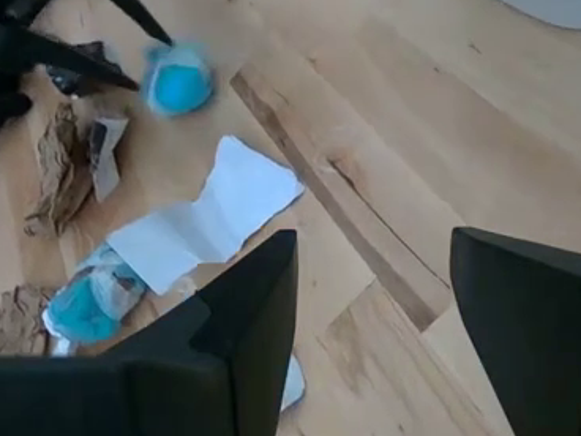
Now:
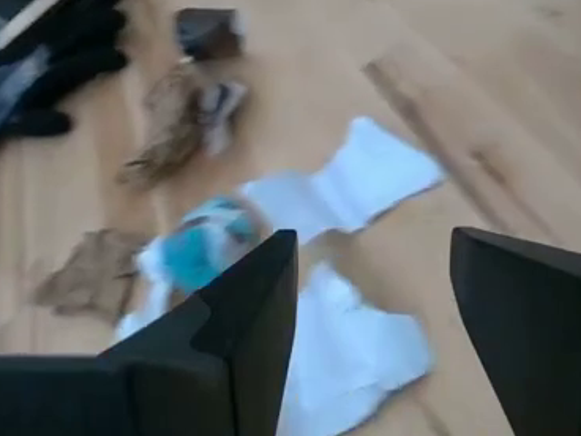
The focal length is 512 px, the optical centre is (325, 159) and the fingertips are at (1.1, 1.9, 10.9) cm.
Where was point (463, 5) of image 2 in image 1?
out of view
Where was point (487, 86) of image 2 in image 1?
[338, 84]
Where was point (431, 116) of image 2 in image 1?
[290, 124]
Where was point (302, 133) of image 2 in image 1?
[182, 160]
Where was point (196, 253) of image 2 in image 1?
[85, 306]
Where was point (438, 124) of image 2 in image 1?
[296, 132]
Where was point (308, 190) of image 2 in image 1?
[186, 221]
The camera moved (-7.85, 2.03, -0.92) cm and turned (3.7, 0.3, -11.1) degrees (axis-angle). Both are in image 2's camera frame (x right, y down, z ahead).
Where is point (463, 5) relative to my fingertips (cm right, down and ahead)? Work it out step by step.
Same point in image 1: out of view, so can't triangulate
Depth ≈ 32.1 cm
Right of the camera = (x − centre x) × depth / focal length = (463 − 325) × 32.1 / 512 = 8.7 cm
Down from the camera = (y − centre y) × depth / focal length = (5 − 159) × 32.1 / 512 = -9.7 cm
Offset = (right, down, depth) − fingertips = (8.7, -9.7, 32.1) − (1.1, 1.9, 10.9) = (7.6, -11.6, 21.2) cm
Between the fingers? no
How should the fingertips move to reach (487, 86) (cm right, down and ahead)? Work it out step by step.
Same point in image 1: (338, 84)
Lens distortion: small
With the camera's turn undone = (338, 84) rotated by (-3.7, -0.3, 11.1) degrees = (346, 121)
Shift in x = 346 − 487 = -141 px
Pixels from centre = 346 − 325 = 21 px
Depth = (focal length × move right − pixels from centre × move ahead) / shift = (512 × (-7.85) − 21 × (-0.92)) / (-141) = (-4019.2 − (-19.32)) / (-141) = -3999.88 / (-141) = 28.4 cm
Right of the camera = (x − centre x) × depth / focal length = (487 − 325) × 28.4 / 512 = 9.0 cm
Down from the camera = (y − centre y) × depth / focal length = (86 − 159) × 28.4 / 512 = -4.0 cm
Offset = (right, down, depth) − fingertips = (9.0, -4.0, 28.4) − (1.1, 1.9, 10.9) = (7.9, -5.9, 17.5) cm
Between the fingers? no
